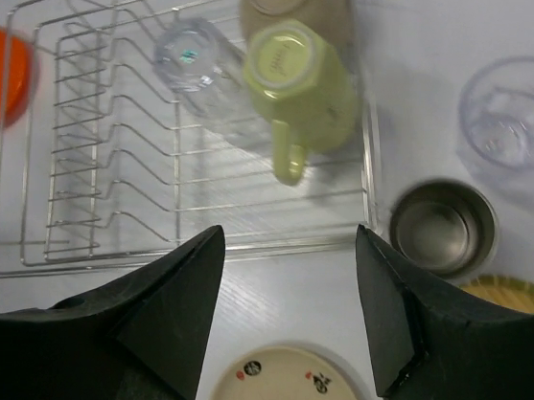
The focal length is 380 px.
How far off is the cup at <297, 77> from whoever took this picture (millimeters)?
256 millimeters
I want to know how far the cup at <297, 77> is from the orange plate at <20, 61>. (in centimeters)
45.4 centimeters
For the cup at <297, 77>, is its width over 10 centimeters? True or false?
false
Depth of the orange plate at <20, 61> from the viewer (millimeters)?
498 millimeters
